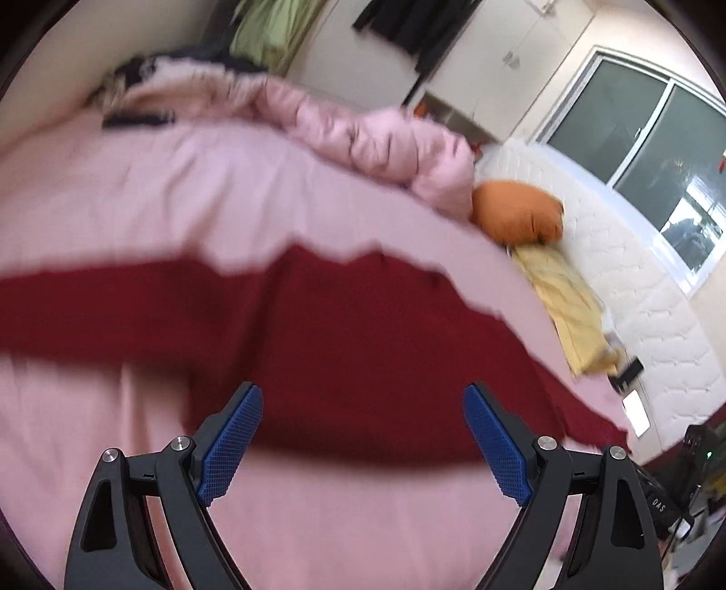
> Which is closest to the camera between the spot at pixel (270, 335) and the spot at pixel (500, 285)?
the spot at pixel (270, 335)
> The spot at pixel (361, 437) is how far from the camera?
23.2 cm
> From the camera, how far is the spot at pixel (368, 411)?
25.8 cm
> The spot at pixel (327, 348) is how far from the camera?
29.2 cm
> What's the distance from my viewpoint to the spot at pixel (478, 113)?
127.7 cm
> What's the distance to the spot at pixel (228, 390) from the camera position?
20.2 cm
> Estimate the distance that separates the spot at pixel (500, 285) and the spot at pixel (228, 390).
68.2 cm
> Please give distance of the spot at pixel (327, 348) from the spot at pixel (361, 437).
10.1 cm
